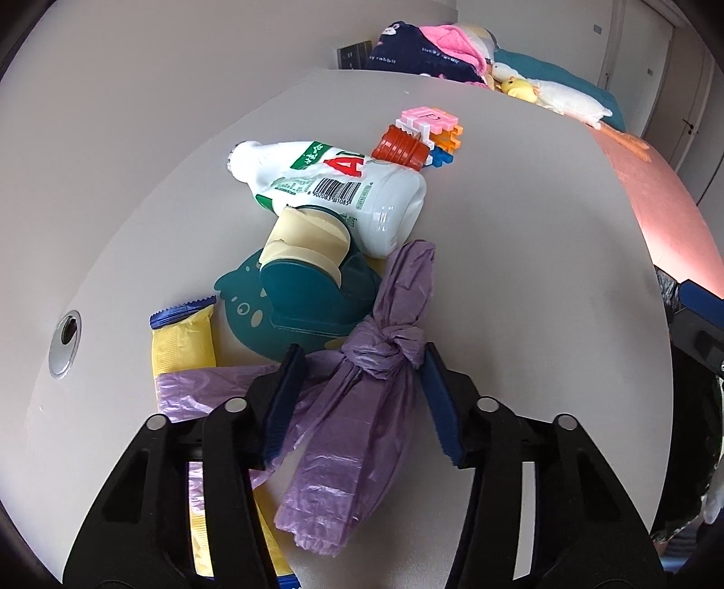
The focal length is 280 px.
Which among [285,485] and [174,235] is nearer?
[285,485]

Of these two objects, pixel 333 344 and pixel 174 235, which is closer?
pixel 333 344

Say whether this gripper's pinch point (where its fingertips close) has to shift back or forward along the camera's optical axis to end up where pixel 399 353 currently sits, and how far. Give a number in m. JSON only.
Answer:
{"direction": "back", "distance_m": 0.022}

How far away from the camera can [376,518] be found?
3.41 inches

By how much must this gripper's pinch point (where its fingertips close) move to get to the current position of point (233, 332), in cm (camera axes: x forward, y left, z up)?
(0.4, 6.8, 1.2)

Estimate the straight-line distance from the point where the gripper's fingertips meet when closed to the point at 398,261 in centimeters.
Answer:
5.1

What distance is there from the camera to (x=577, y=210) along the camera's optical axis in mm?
181

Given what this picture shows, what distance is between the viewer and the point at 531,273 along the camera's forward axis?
0.488 ft

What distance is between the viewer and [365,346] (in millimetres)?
107

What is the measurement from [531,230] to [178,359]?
0.738ft

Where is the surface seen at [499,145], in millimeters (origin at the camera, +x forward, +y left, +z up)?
(232, -137, 145)

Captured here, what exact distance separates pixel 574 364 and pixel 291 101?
16.50 inches

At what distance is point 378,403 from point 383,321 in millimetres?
34

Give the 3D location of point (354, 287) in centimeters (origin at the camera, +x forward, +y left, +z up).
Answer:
(12.5, 0.4, 0.1)

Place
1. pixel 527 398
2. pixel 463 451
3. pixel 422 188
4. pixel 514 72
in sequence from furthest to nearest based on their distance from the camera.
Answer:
1. pixel 514 72
2. pixel 422 188
3. pixel 527 398
4. pixel 463 451

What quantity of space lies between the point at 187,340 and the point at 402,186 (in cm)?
12.9

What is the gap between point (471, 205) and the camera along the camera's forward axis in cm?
18.1

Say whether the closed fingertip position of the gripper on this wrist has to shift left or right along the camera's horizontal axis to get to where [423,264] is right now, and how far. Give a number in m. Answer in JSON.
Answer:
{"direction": "right", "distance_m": 0.029}

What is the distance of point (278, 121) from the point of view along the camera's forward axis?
27.3 centimetres

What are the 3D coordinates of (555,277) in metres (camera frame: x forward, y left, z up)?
(0.147, -0.121, 0.008)

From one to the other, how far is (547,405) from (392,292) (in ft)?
0.320

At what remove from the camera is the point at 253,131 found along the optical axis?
26.4 cm

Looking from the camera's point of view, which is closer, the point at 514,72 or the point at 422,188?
the point at 422,188

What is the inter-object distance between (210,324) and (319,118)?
24.9 centimetres

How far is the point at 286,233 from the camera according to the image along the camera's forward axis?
4.34 inches

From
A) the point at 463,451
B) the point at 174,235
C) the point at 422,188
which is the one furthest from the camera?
the point at 174,235

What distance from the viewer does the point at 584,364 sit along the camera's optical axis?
116 millimetres
